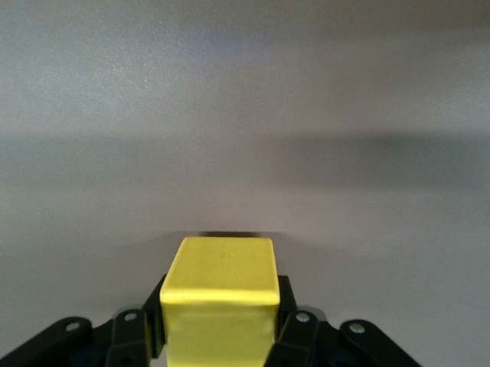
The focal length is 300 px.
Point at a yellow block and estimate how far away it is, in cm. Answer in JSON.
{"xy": [220, 290], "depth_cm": 12.7}
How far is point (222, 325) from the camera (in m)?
0.13
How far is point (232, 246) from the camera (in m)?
0.16
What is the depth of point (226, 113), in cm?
16.4
